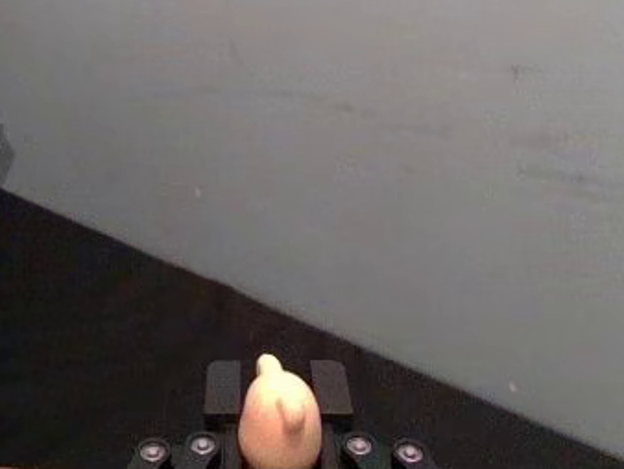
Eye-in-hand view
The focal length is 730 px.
<question>Can you see whether the surface at [613, 174] or the surface at [216, 386] is farther from the camera?</question>
<answer>surface at [613, 174]</answer>
<question>What's the distance to the surface at [237, 277] from the camera position? (Unit: mm)</question>
<answer>629</answer>
<question>Which one's further back, the surface at [50, 421] or the surface at [311, 226]?</question>
<answer>surface at [311, 226]</answer>
<question>camera to the surface at [504, 250] distance pls
(Unit: mm)</question>
<answer>467</answer>
<question>Is the surface at [427, 226] less than 800mm out from the lens? Answer yes or no.</question>
<answer>yes</answer>
<question>Tell me the distance between the surface at [216, 386] and the surface at [50, 421]. (Unit: mm)</question>
<answer>355</answer>
